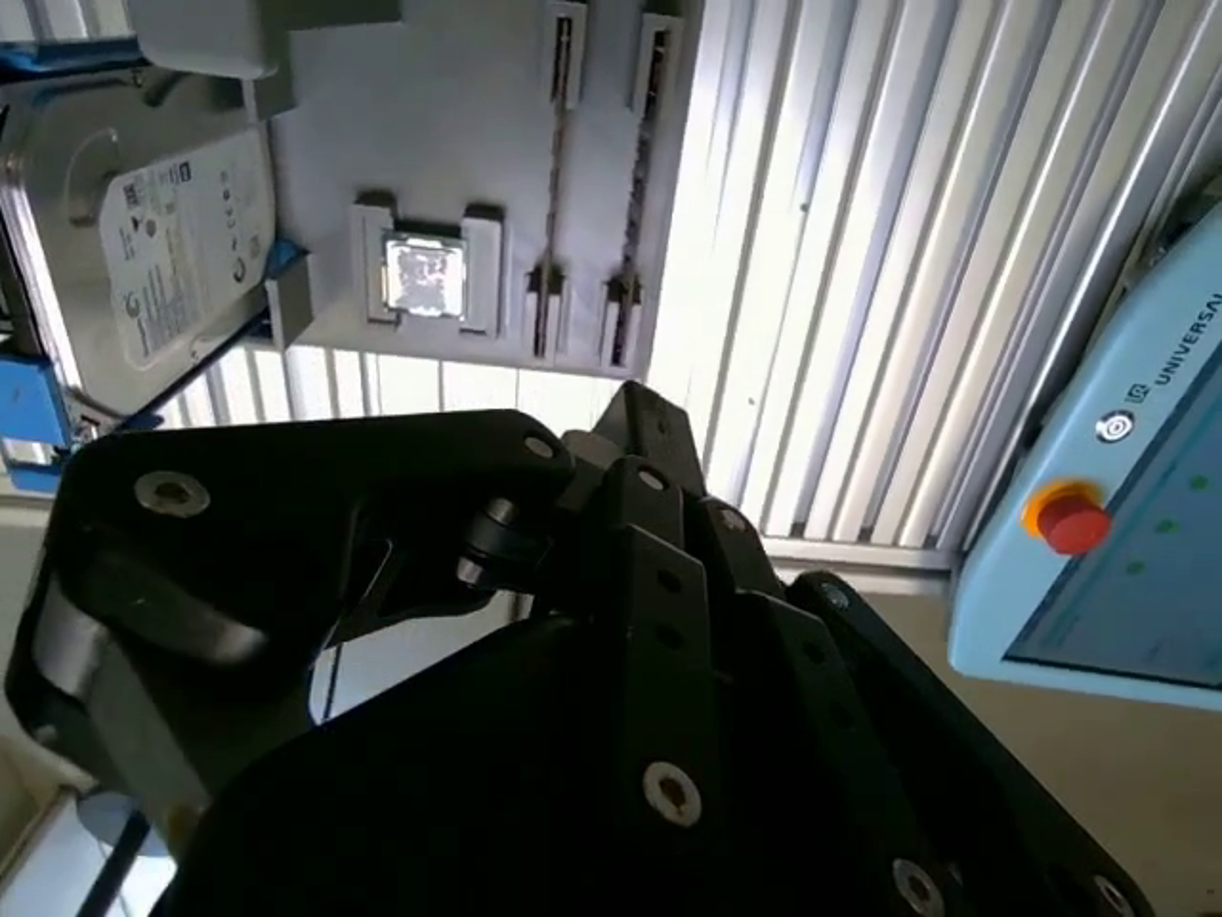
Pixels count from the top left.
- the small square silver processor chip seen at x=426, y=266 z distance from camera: 33.1 centimetres.
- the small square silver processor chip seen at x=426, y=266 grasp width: 3.5 centimetres.
